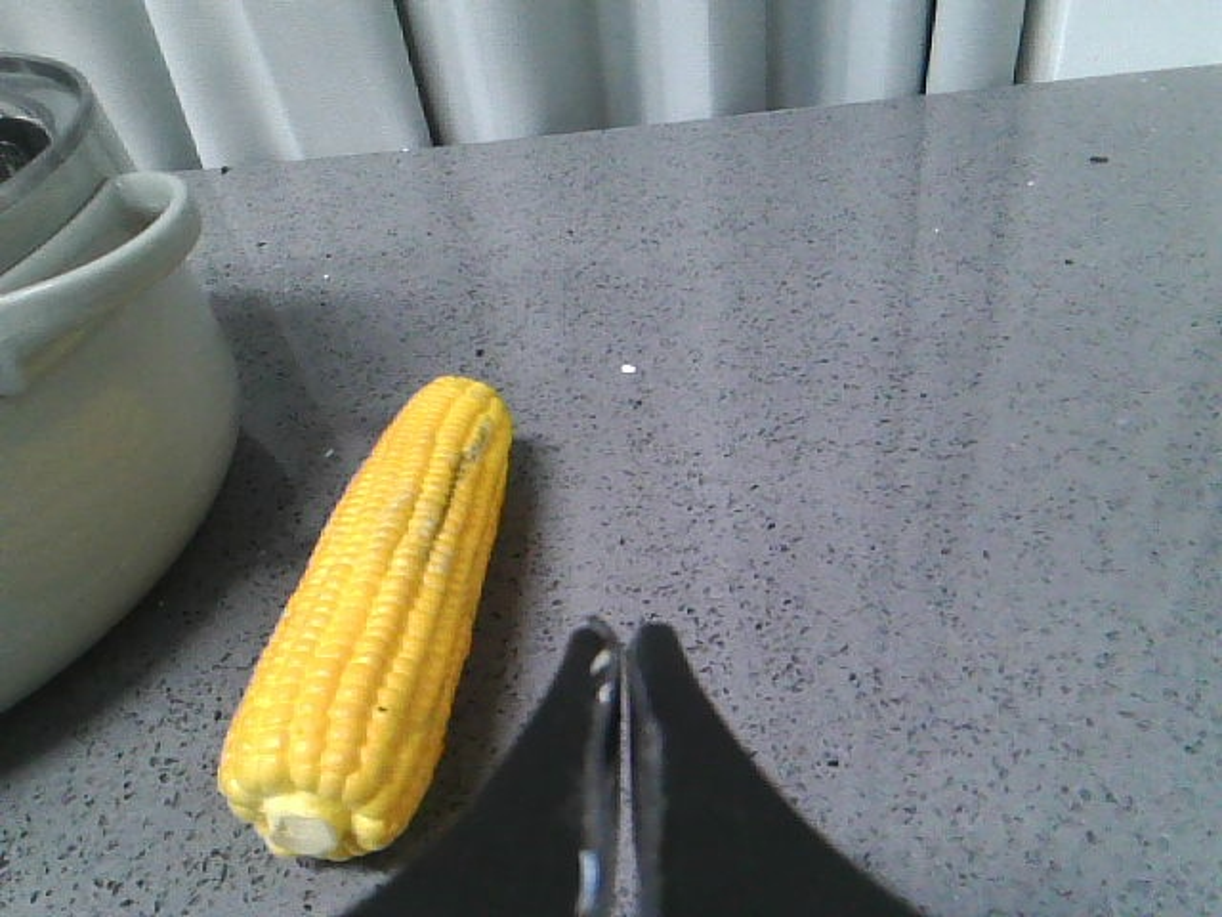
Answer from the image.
Operator: the corn broader than 63 mm
Robot: Nope
Operator: how big is the corn lengthwise
Robot: 150 mm
Operator: what depth is the corn at
Robot: 205 mm
